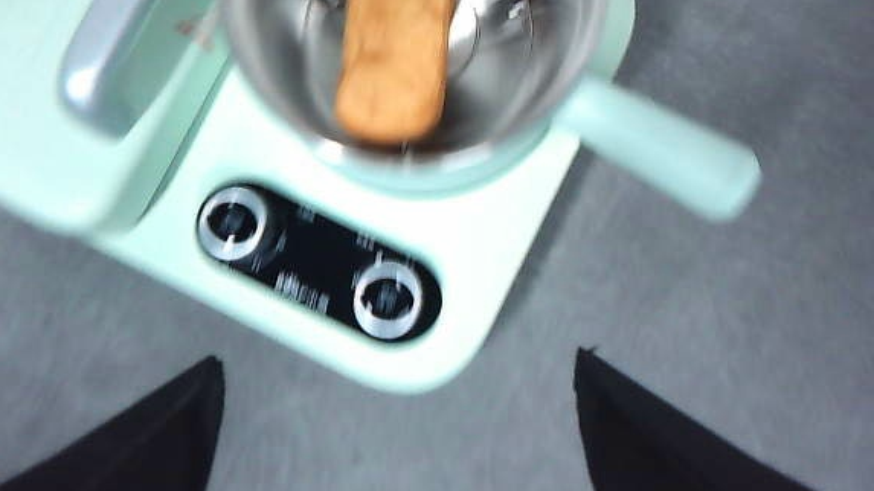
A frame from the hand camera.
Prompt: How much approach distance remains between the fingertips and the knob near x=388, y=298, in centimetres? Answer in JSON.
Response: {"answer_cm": 18.7}

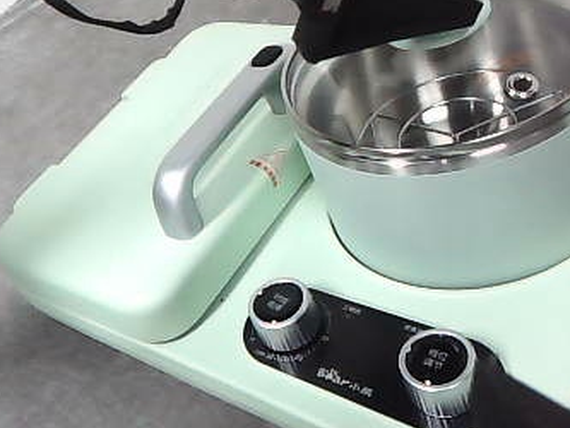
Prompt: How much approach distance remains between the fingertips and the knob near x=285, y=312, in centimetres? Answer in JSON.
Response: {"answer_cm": 23.3}

